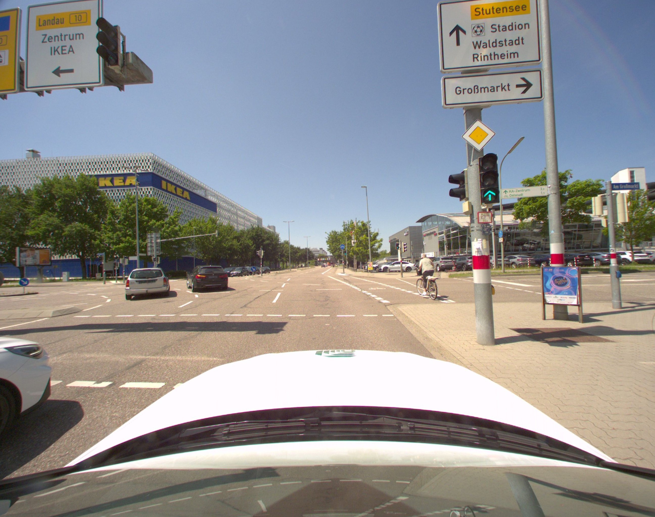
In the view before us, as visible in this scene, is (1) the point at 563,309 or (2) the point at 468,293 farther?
(2) the point at 468,293

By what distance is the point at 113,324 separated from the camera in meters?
6.32

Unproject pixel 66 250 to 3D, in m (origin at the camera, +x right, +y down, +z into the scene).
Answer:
(-44.47, -1.11, 40.95)

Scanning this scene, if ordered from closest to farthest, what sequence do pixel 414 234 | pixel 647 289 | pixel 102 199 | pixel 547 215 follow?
pixel 647 289
pixel 547 215
pixel 102 199
pixel 414 234

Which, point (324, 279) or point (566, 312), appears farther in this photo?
point (324, 279)

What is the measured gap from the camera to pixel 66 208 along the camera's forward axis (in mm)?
42190

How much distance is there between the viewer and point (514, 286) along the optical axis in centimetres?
1215

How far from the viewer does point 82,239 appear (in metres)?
45.4

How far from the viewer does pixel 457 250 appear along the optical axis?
41906 mm

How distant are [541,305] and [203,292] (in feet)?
48.0

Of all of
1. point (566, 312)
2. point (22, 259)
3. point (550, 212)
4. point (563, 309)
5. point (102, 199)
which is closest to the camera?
point (566, 312)

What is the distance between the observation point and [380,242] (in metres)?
30.7

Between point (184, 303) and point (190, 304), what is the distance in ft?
2.04

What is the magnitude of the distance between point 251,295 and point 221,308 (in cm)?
310

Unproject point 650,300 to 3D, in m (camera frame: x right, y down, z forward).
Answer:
(9.89, 1.33, 7.62)

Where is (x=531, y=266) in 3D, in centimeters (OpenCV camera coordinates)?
(1861, 86, 2284)

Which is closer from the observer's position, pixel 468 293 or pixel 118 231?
pixel 468 293

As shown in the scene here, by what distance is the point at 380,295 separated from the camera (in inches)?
406

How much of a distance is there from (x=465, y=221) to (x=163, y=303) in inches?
1752

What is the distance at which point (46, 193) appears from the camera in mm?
42952

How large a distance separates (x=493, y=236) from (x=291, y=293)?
22457 millimetres

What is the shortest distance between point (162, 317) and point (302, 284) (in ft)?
32.2

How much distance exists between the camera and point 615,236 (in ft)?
75.1
